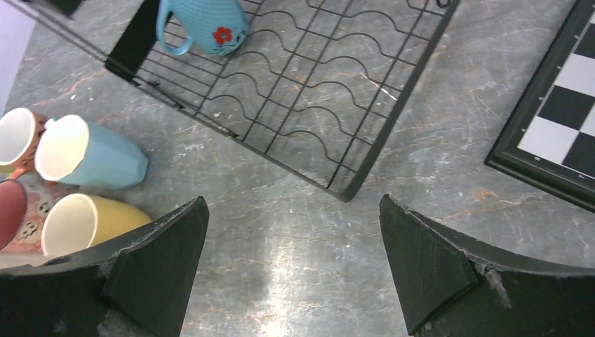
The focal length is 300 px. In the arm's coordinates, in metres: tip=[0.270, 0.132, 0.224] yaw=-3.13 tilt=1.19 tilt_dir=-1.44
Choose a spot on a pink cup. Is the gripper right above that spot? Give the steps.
Pink cup: at (27, 198)
Spot straight below the gripper: (351, 234)
Offset right in the image ≈ -0.357 m
Offset up in the image ≈ 0.041 m
Image right, in the arm's axes = (cos(yaw), sin(yaw)) = (cos(-3.13), sin(-3.13)) = (-1.000, -0.012)
Image up, in the arm's axes = (-sin(yaw), cos(yaw)) = (0.012, -1.000)
Move = offset right × image right + offset up × image up = -0.357 × (-1.000, -0.012) + 0.041 × (0.012, -1.000) = (0.357, -0.037) m
Goal = tip + move = (0.270, 0.132) + (0.357, -0.037) = (0.627, 0.095) m
Distance to move = √(0.357² + (-0.037)²) = 0.359 m
Lined up (within 0.02 m)? 0.359 ≥ 0.02, so no
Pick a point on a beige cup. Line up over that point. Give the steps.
Beige cup: at (75, 235)
Spot straight below the gripper: (351, 234)
Offset right in the image ≈ -0.328 m
Offset up in the image ≈ 0.001 m
Image right, in the arm's axes = (cos(yaw), sin(yaw)) = (cos(-3.13), sin(-3.13)) = (-1.000, -0.012)
Image up, in the arm's axes = (-sin(yaw), cos(yaw)) = (0.012, -1.000)
Move = offset right × image right + offset up × image up = -0.328 × (-1.000, -0.012) + 0.001 × (0.012, -1.000) = (0.328, 0.003) m
Goal = tip + move = (0.270, 0.132) + (0.328, 0.003) = (0.598, 0.135) m
Distance to move = √(0.328² + 0.003²) = 0.328 m
Lined up to begin with (within 0.02 m)? 0.328 ≥ 0.02, so no
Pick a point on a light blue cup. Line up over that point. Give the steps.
Light blue cup: at (213, 21)
Spot straight below the gripper: (351, 234)
Offset right in the image ≈ -0.147 m
Offset up in the image ≈ 0.262 m
Image right, in the arm's axes = (cos(yaw), sin(yaw)) = (cos(-3.13), sin(-3.13)) = (-1.000, -0.012)
Image up, in the arm's axes = (-sin(yaw), cos(yaw)) = (0.012, -1.000)
Move = offset right × image right + offset up × image up = -0.147 × (-1.000, -0.012) + 0.262 × (0.012, -1.000) = (0.150, -0.260) m
Goal = tip + move = (0.270, 0.132) + (0.150, -0.260) = (0.420, -0.128) m
Distance to move = √(0.150² + (-0.260)²) = 0.300 m
Lined up to begin with (within 0.02 m)? 0.300 ≥ 0.02, so no
